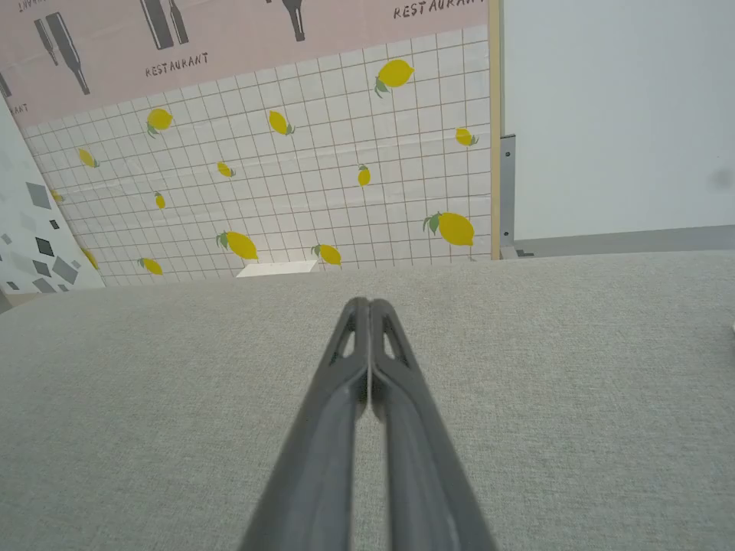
Weighing the spot at pixel column 176, row 353 against the spot at pixel column 594, row 502 for camera distance, the nearer is the spot at pixel column 594, row 502.
From the viewpoint, the spot at pixel column 16, row 37 is farther than the spot at pixel column 246, row 295 by approximately 444 mm.
Depth comparison of the spot at pixel column 540, row 296 and the spot at pixel column 325, row 184: the farther is the spot at pixel column 325, row 184.
The image puts the spot at pixel column 50, row 115 at a depth of 978 mm.
The Euclidean distance from the spot at pixel column 325, row 184 to the spot at pixel column 176, row 353 measures 667 mm.
Straight-line distance, the spot at pixel column 16, row 37 to the spot at pixel column 50, row 115: 196 mm.
The straight-line distance between the spot at pixel column 540, row 296 and the spot at pixel column 246, row 295 is 312 mm.
